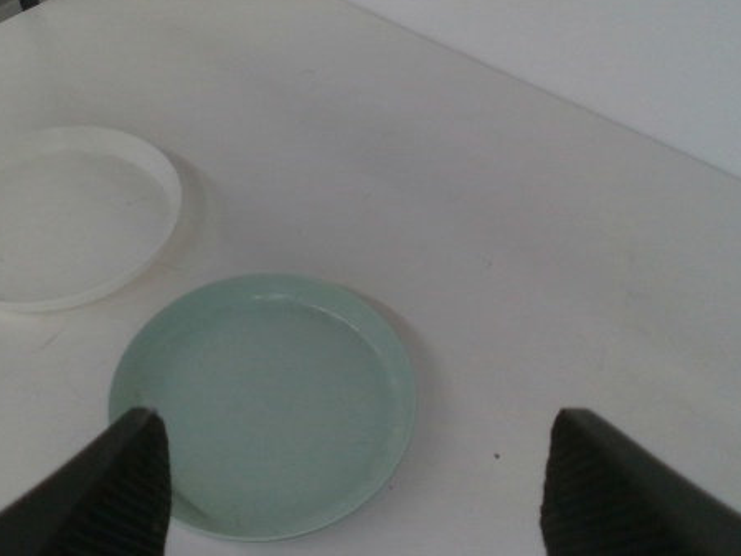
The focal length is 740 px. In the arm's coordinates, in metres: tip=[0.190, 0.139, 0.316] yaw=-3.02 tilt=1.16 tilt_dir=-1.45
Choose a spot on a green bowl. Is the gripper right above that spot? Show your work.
Green bowl: pixel (264, 406)
Going straight down, the gripper lands: below the image
Gap right in the image ≈ -0.046 m
Gap up in the image ≈ 0.209 m
Image right, in the arm's axes = (cos(yaw), sin(yaw)) = (cos(-3.02), sin(-3.02)) = (-0.993, -0.121)
Image up, in the arm's axes = (-sin(yaw), cos(yaw)) = (0.121, -0.993)
Move = gap right × image right + gap up × image up = -0.046 × (-0.993, -0.121) + 0.209 × (0.121, -0.993) = (0.071, -0.202) m
Goal = tip + move = (0.190, 0.139) + (0.071, -0.202) = (0.261, -0.063) m
Distance to move = √(0.071² + (-0.202)²) = 0.214 m
Lined up (within 0.02 m)? 0.214 ≥ 0.02, so no
